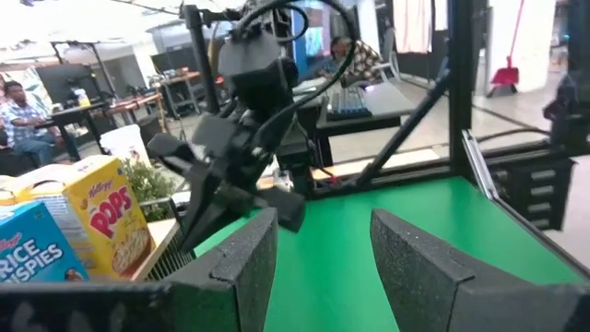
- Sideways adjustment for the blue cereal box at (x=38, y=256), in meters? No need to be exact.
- Something like 0.21 meters to the left.
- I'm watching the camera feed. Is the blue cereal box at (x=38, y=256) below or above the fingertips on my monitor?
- The blue cereal box at (x=38, y=256) appears below the fingertips in the picture.
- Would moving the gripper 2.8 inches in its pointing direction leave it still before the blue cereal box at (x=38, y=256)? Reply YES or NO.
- YES
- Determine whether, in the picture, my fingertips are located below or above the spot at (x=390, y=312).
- In the picture, the fingertips are above the spot at (x=390, y=312).
